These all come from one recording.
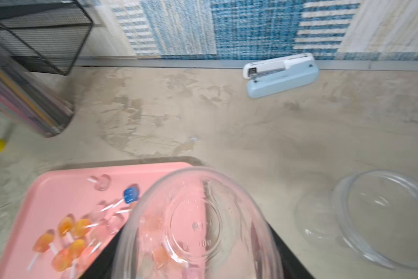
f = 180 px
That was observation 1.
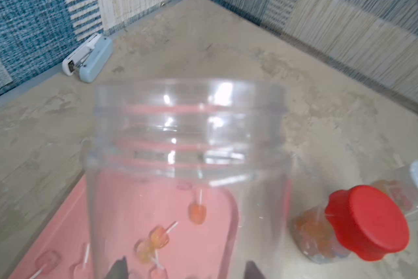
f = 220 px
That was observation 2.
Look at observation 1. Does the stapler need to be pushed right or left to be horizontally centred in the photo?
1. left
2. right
1
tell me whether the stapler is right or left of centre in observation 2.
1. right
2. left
2
